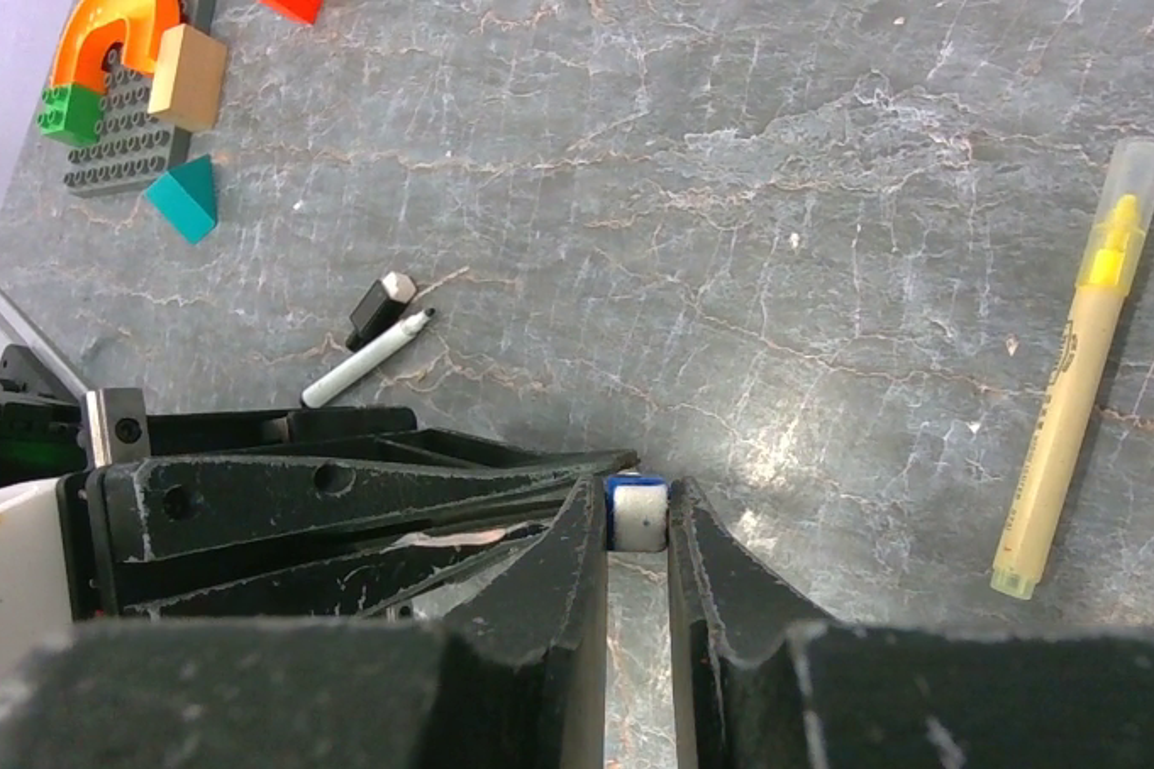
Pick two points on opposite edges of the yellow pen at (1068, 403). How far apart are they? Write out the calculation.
Real span ≈ 11.9 cm
Opposite edges: (1012, 597), (1145, 140)
Span in pixels = √((1145 − 1012)² + (597 − 140)²) = 476 px
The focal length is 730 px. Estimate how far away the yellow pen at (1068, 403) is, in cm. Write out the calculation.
Depth = focal length × real span ÷ span in pixels = 730 × 11.9 ÷ 476 = 18.2 cm
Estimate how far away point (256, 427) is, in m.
0.21
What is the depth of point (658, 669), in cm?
23.8
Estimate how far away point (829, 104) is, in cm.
23.4
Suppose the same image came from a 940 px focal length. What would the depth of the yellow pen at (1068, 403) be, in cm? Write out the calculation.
Depth = focal length × real span ÷ span in pixels = 940 × 11.9 ÷ 476 = 23.5 cm
